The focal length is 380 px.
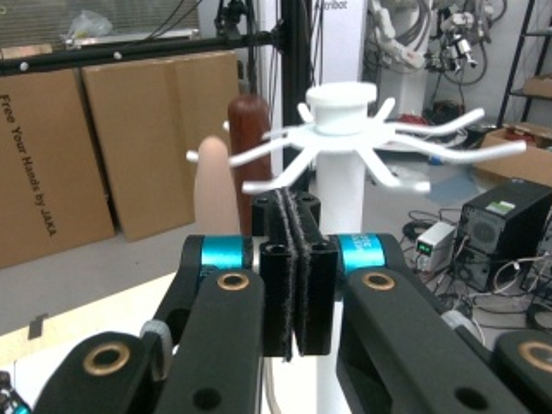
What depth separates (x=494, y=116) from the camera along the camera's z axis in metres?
2.979

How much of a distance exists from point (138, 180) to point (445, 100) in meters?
2.572

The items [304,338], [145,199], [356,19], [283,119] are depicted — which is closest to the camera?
[304,338]

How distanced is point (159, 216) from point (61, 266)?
0.544 meters

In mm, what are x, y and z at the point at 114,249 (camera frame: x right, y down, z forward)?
(-846, 222, 1898)

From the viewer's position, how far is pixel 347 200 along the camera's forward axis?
152 mm

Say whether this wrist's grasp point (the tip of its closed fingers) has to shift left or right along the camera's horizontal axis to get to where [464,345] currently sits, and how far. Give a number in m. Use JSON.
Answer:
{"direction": "right", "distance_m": 0.028}

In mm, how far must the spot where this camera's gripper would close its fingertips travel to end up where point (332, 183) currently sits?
46

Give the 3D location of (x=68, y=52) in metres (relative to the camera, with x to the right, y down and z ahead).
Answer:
(-0.576, -0.429, 0.987)

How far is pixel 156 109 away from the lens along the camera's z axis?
5.802 ft

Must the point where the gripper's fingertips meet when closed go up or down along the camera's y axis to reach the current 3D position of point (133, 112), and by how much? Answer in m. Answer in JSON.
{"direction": "up", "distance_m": 0.450}

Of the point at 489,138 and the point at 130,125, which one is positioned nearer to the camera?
the point at 130,125

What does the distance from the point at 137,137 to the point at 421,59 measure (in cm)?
194.7

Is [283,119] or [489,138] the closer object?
[283,119]

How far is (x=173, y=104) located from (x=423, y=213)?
4.914 ft

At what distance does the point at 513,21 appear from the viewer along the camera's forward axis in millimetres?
2711

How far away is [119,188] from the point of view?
1.817 meters

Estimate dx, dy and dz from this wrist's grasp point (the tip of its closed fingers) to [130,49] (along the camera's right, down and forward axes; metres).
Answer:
(-0.426, -0.469, 0.948)

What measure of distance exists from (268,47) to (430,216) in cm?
132.0

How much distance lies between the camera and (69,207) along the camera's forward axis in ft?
5.926

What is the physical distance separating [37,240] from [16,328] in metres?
0.498

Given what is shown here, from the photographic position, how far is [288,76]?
1355 millimetres

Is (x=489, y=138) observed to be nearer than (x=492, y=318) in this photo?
No

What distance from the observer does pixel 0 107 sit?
4.848ft

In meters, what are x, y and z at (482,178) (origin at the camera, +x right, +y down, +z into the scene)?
(1.320, -0.184, 2.529)

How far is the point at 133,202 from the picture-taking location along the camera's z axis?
1888 mm

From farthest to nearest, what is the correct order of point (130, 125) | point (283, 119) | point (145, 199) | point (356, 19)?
point (356, 19)
point (145, 199)
point (130, 125)
point (283, 119)
